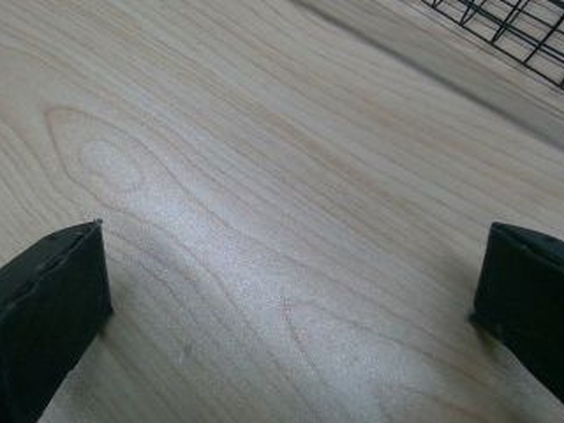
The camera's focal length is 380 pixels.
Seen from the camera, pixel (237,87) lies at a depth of 13 centimeters.
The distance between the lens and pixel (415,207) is 11 centimeters.
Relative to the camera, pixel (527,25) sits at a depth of 14 centimeters.
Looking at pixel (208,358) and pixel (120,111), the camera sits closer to pixel (208,358).
